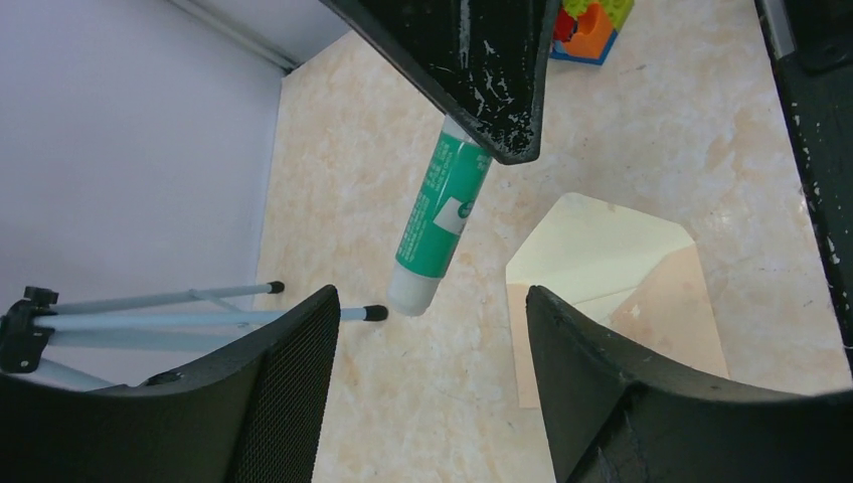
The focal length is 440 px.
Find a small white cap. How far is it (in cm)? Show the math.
Location: (412, 289)
Endpoints: (390, 284), (431, 300)
Span in the image = √((431 - 390)² + (300 - 284)²) = 44 px
Actual span ≈ 1.6 cm
Distance = focal length × actual span / span in the image = 440 × 1.6 / 44 = 16.0 cm
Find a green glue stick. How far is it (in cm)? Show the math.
Location: (457, 170)
Endpoints: (412, 210), (462, 228)
Span in the image = √((462 - 412)² + (228 - 210)²) = 53 px
Actual span ≈ 1.8 cm
Distance = focal length × actual span / span in the image = 440 × 1.8 / 53 = 14.9 cm
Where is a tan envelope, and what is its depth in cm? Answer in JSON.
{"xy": [612, 257], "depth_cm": 35.5}
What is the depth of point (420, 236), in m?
0.15
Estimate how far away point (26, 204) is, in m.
0.55
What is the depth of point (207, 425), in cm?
6.3
